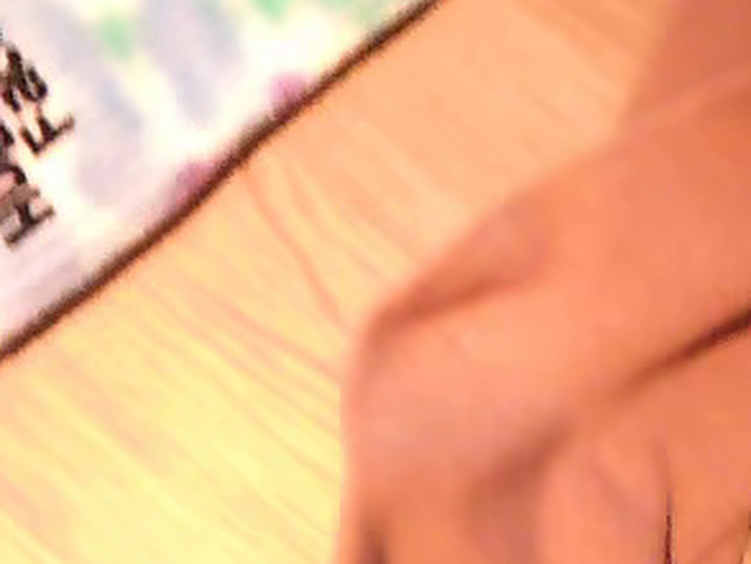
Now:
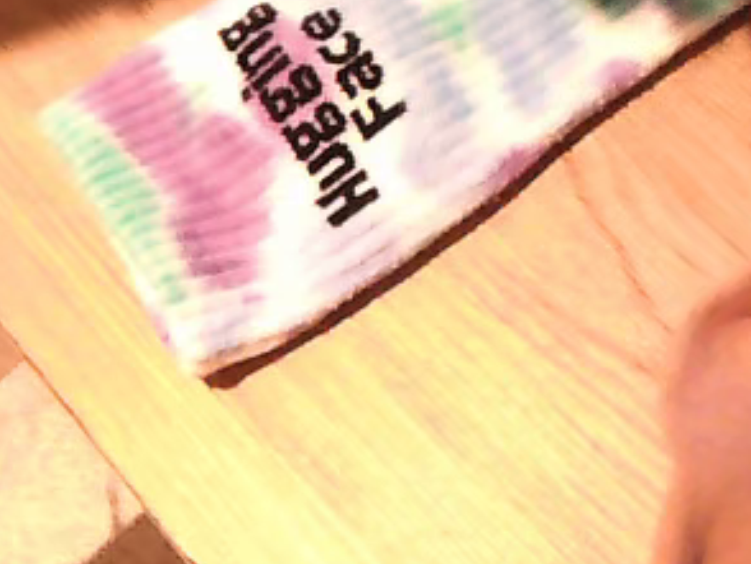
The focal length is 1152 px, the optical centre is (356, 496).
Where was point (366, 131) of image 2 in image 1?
[36, 148]
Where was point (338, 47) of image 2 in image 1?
[0, 62]
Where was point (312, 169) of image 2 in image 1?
out of view
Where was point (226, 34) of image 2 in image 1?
out of view
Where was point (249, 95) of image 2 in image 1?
out of view
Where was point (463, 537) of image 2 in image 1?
[171, 555]
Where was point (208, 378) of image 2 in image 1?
out of view
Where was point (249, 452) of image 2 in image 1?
out of view
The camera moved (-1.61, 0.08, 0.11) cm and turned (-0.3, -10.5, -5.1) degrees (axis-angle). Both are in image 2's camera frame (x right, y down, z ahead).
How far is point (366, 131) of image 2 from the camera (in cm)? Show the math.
Match in image 1: (36, 148)
Lens distortion: small
Corrected for the turn = (36, 148) rotated by (0.3, 10.5, 5.1) degrees = (285, 135)
Parallax in x = 285 - 366 = -81 px
Pixels from centre = 285 - 356 = -71 px
Depth = (focal length * move right - pixels from centre * move ahead) / parallax = (1152 * (-1.61) - (-71) * 0.11) / (-81) = (-1854.72 - (-7.81)) / (-81) = -1846.91 / (-81) = 22.8 cm
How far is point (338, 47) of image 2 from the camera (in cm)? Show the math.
Match in image 1: (0, 62)
Lens distortion: small
Corrected for the turn = (0, 62) rotated by (0.3, 10.5, 5.1) degrees = (259, 51)
Parallax in x = 259 - 338 = -79 px
Pixels from centre = 259 - 356 = -97 px
Depth = (focal length * move right - pixels from centre * move ahead) / parallax = (1152 * (-1.61) - (-97) * 0.11) / (-79) = (-1854.72 - (-10.67)) / (-79) = -1844.05 / (-79) = 23.3 cm
